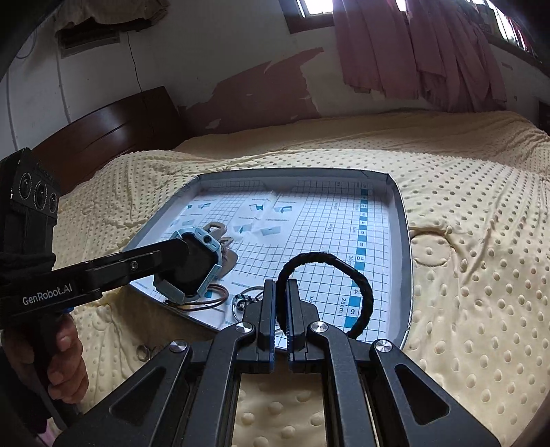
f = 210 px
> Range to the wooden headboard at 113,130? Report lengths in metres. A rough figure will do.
0.75 m
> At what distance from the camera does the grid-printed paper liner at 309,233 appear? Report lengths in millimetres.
243 mm
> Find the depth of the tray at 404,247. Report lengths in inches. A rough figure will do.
7 in
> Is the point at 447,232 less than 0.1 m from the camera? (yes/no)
no
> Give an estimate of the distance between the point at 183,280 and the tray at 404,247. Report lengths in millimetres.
189 mm
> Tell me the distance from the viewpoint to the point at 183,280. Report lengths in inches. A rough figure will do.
5 in
